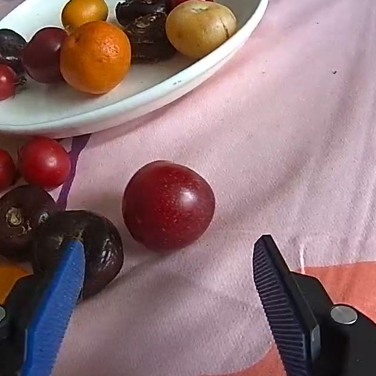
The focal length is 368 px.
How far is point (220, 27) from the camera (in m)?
0.206
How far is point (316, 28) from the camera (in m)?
0.241
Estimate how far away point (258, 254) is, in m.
0.114
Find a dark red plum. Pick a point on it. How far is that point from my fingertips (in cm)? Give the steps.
Where the fingertips would meet: at (173, 252), depth ≈ 12.9 cm
Dark red plum: at (168, 205), depth ≈ 13.9 cm
Ahead = object depth - fingertip depth = 13.9 - 12.9 = 1.0 cm
Right of the fingertips ≈ -0.2 cm
Down from the fingertips ≈ -1.6 cm
Total distance = √(ahead² + right² + down²) = √(1.0² + (-0.2)² + (-1.6)²) = 1.9 cm
